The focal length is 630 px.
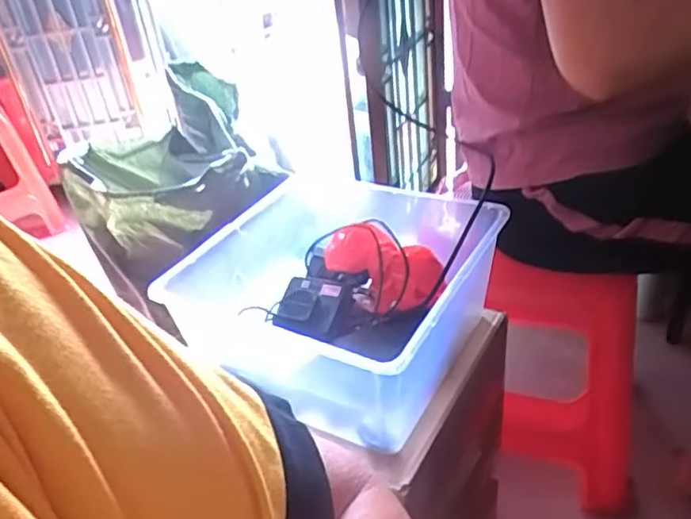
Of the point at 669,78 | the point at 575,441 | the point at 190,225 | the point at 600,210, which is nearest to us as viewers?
the point at 669,78

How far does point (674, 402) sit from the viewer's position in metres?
1.199

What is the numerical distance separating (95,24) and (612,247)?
1.656 m

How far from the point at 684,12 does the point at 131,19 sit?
1681 millimetres

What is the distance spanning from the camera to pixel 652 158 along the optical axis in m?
0.726

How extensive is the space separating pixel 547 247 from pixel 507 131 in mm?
172

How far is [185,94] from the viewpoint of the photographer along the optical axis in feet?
3.832

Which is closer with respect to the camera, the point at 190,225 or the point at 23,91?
the point at 190,225

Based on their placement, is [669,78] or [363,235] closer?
[669,78]

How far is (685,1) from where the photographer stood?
1.899 feet

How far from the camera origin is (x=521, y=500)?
44.08 inches

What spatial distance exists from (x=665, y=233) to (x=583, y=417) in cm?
36.6

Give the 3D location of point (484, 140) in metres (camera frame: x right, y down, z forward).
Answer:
(0.173, -0.148, 0.781)

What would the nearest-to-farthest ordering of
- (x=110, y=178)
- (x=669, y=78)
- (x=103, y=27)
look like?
(x=669, y=78) → (x=110, y=178) → (x=103, y=27)

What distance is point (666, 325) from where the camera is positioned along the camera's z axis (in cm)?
144.6

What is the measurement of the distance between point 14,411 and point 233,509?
3.45 inches

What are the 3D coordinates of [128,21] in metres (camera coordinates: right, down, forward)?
(-0.651, -0.715, 1.887)

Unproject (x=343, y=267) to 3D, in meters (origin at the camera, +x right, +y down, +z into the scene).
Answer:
(-0.003, 0.011, 0.796)

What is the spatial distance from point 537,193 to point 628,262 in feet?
0.568

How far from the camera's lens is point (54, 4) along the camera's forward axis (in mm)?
1833

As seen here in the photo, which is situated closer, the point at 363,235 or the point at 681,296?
the point at 363,235

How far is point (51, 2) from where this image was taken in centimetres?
182.8

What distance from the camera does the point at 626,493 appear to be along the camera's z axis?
111.3cm
